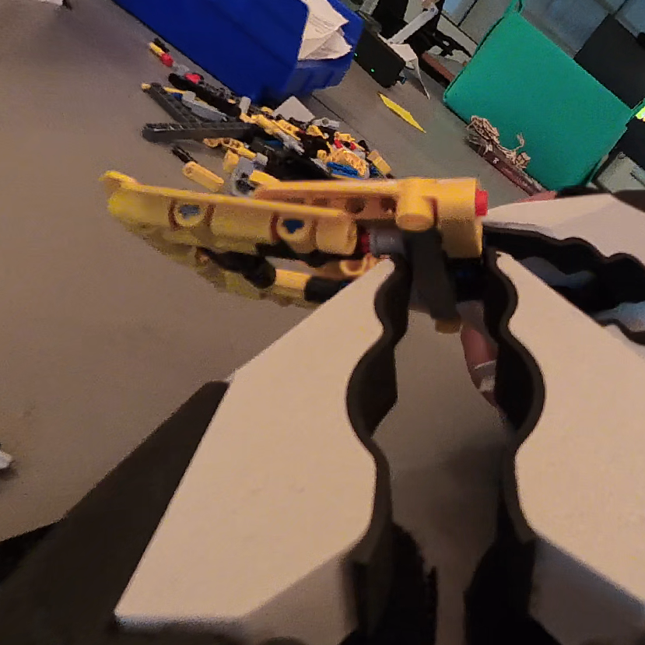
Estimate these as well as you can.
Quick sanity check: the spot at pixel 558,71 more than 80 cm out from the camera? Yep
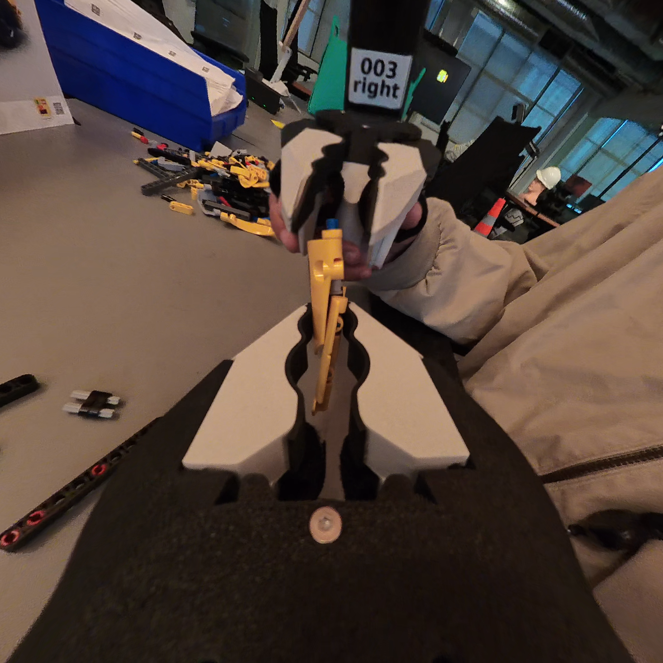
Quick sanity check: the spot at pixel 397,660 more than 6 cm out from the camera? Nope
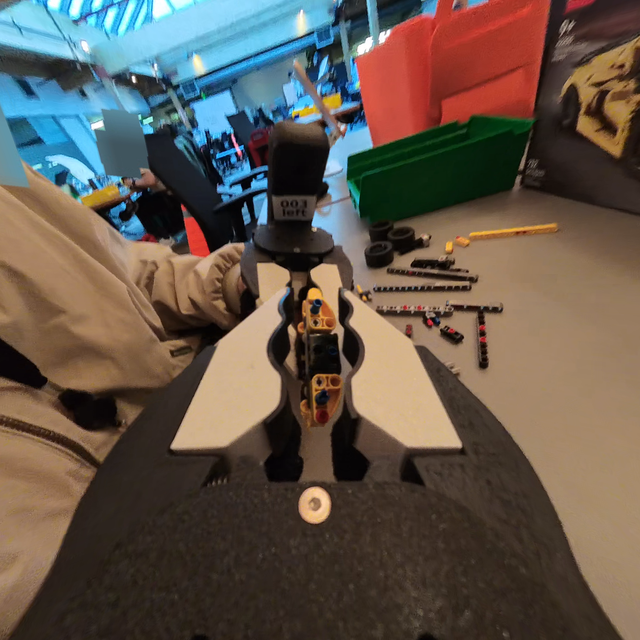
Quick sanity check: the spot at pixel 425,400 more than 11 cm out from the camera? Nope
